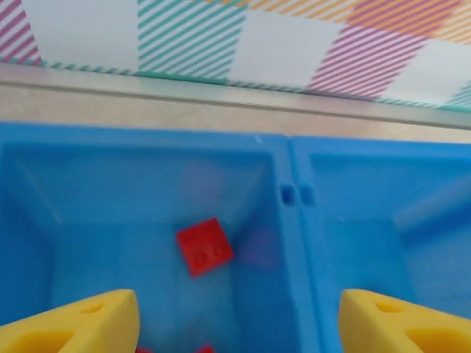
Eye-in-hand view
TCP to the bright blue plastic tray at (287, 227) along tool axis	0.08 metres.
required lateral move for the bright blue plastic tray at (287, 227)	Right.
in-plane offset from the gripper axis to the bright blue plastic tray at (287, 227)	Right: 0.03 metres, then down: 0.03 metres.
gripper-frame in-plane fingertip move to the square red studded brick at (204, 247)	Left: 0.02 metres, then down: 0.09 metres.
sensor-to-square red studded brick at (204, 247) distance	0.26 metres.
